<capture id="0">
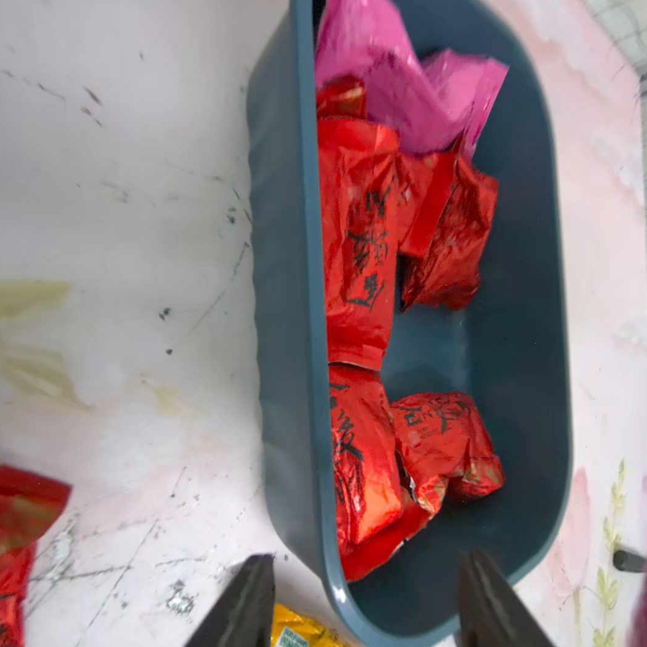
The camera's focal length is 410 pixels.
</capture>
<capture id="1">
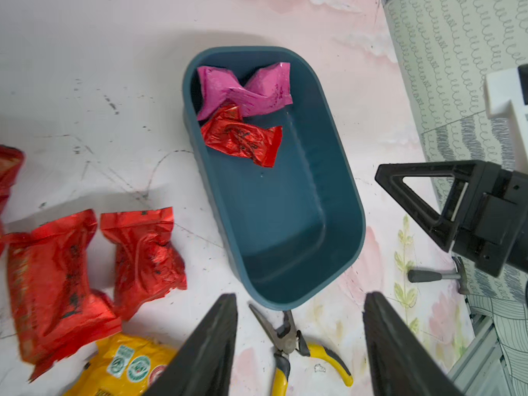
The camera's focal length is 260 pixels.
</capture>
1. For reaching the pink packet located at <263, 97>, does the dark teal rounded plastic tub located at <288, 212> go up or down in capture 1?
up
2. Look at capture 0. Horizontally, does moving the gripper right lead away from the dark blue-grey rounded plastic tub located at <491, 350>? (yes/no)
no
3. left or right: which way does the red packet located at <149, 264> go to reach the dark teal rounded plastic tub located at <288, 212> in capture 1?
right
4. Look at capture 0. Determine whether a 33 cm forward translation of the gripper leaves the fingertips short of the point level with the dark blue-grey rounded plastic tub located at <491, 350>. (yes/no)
no
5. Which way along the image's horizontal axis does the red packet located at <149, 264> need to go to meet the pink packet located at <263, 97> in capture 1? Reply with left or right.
right
